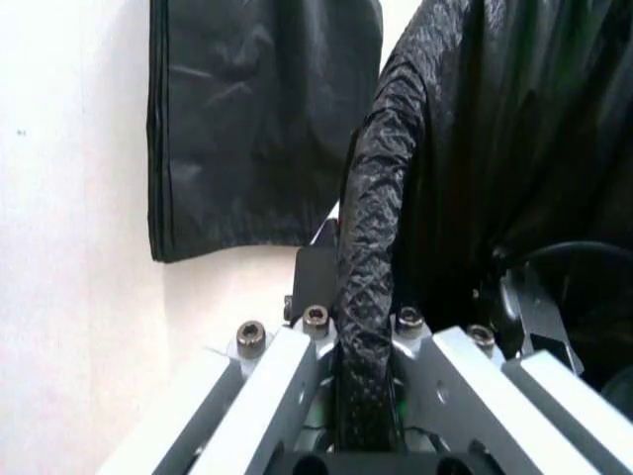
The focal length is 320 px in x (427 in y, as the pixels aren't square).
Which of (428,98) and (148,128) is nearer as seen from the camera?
(428,98)

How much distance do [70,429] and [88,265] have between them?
19.3cm

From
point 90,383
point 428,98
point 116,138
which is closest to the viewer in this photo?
point 428,98

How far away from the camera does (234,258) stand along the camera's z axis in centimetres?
48.7

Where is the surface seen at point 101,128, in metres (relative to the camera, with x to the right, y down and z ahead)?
(-0.268, -0.104, 0.394)

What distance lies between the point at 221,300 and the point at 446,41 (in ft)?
1.466

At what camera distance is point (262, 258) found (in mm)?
501

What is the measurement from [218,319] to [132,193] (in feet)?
0.604

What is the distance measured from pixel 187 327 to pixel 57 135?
250mm

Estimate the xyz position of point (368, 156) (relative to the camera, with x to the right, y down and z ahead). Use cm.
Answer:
(1.7, -2.0, 10.2)

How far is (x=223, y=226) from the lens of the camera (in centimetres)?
43.3

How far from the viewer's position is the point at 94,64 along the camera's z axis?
1.238 ft

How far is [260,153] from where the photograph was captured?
1.443 feet

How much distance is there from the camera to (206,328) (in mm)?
496

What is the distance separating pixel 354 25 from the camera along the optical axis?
1.431 ft

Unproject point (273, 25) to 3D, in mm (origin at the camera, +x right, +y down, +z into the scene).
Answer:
(-55, -208, 411)

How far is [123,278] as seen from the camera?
1.447 feet

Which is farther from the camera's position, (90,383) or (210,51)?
(90,383)

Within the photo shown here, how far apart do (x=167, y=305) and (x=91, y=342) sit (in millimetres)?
107

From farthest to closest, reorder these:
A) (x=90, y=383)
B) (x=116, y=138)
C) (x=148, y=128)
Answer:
(x=90, y=383) → (x=116, y=138) → (x=148, y=128)

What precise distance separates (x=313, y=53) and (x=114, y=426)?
0.503 meters

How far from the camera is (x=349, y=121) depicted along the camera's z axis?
46.4cm

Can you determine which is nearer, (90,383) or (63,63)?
(63,63)
